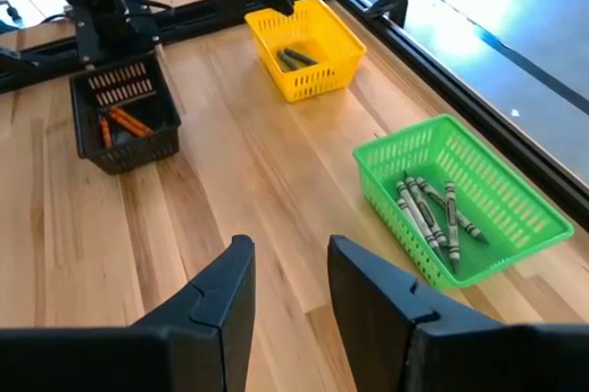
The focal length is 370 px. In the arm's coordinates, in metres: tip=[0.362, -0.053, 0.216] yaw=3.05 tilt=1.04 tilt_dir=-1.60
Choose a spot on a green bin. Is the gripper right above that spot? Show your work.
Green bin: pixel (459, 210)
Where the gripper would land: below the picture
Error right in the picture ≈ 0.161 m
Error up in the picture ≈ 0.155 m
Picture right, in the arm's axes = (cos(yaw), sin(yaw)) = (cos(3.05), sin(3.05)) = (-0.996, 0.091)
Picture up, in the arm's axes = (-sin(yaw), cos(yaw)) = (-0.091, -0.996)
Move = error right · picture right + error up · picture up = 0.161 · (-0.996, 0.091) + 0.155 · (-0.091, -0.996) = (-0.174, -0.140) m
Goal = tip + move = (0.362, -0.053) + (-0.174, -0.140) = (0.188, -0.193) m
Length of the move = √((-0.174)² + (-0.140)²) = 0.223 m
Lined up (within 0.02 m)? 0.223 ≥ 0.02, so no
